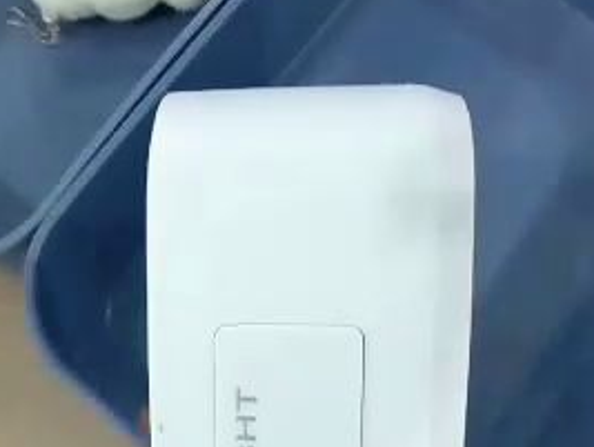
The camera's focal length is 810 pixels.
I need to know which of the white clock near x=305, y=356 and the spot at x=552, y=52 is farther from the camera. spot at x=552, y=52
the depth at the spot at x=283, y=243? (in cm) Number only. 10.7
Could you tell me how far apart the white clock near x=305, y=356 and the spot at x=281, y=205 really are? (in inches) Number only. 0.8
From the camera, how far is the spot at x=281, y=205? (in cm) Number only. 10.7
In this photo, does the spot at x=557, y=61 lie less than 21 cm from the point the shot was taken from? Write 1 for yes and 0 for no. 0
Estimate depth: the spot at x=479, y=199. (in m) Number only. 0.347
